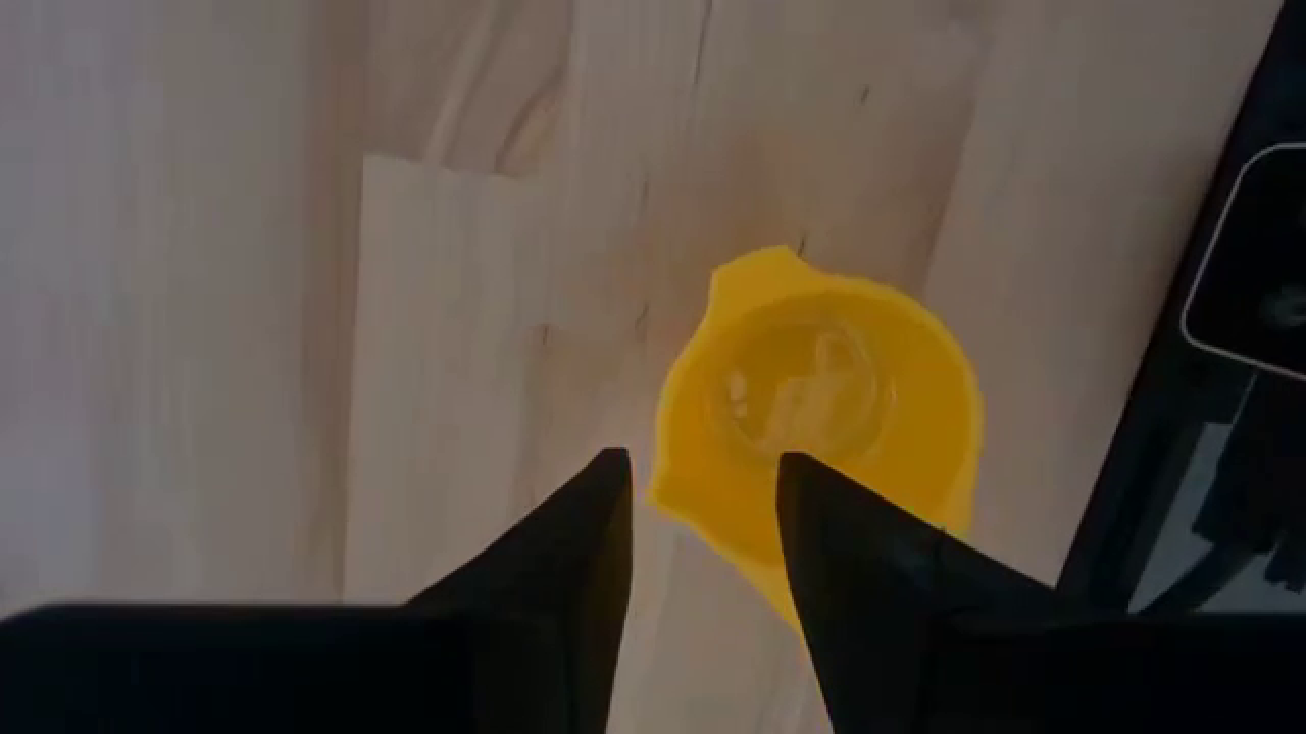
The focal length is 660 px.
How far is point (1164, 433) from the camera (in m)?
0.16
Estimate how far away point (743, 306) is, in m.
0.13
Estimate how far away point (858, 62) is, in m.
0.15
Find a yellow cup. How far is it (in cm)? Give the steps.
Pixel: (819, 370)
Edge pixels: (668, 380), (970, 515)
Size in pixels = sqrt((970 - 668)^2 + (515 - 380)^2) = 331 px
Physical size: about 7.1 cm
Distance from the camera = focal length * physical size / size in pixels = 660 * 7.1 / 331 = 14.2 cm
